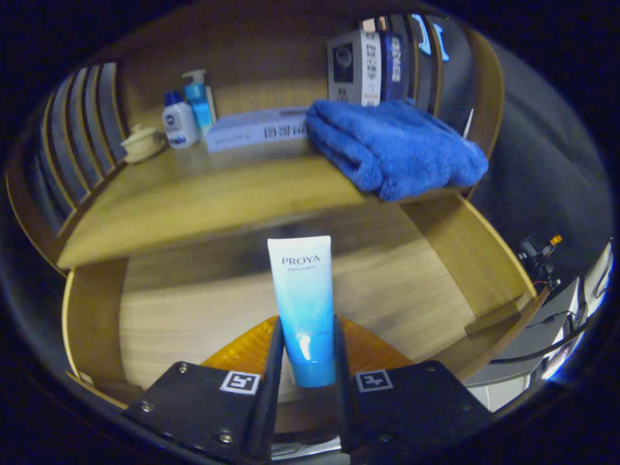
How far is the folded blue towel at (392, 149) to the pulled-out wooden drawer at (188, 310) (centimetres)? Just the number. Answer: 28.4
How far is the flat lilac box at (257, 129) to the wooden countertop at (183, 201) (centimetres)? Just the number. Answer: 16.5
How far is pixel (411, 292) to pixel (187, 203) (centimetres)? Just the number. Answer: 27.1
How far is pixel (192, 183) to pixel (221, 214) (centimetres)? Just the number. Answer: 8.4
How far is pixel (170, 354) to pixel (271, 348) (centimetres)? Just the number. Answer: 17.9
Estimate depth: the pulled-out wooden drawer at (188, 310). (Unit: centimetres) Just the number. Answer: 20.8
